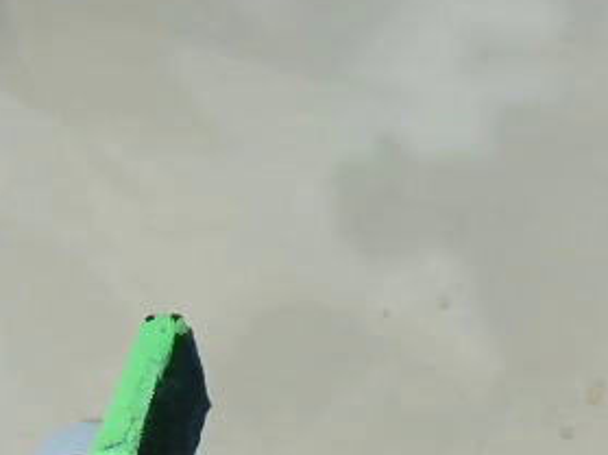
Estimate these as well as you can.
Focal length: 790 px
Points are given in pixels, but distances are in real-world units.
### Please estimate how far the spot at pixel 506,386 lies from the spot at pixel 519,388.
Around 0.6 cm.

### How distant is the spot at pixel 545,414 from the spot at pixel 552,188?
Around 10.3 cm, point to point.

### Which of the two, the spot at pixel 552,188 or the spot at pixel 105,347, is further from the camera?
The spot at pixel 105,347, by depth.

